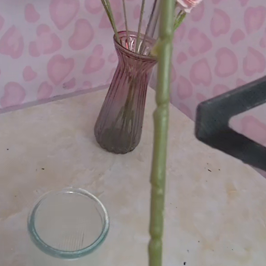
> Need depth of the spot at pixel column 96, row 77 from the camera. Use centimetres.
84.1 centimetres
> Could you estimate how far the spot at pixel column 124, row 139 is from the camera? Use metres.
0.626 metres
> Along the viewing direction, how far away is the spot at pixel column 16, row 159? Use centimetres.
56.4 centimetres
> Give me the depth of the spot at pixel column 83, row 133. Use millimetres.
668 millimetres
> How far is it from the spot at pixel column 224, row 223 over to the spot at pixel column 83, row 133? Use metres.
0.341 metres
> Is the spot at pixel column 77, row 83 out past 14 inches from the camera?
yes
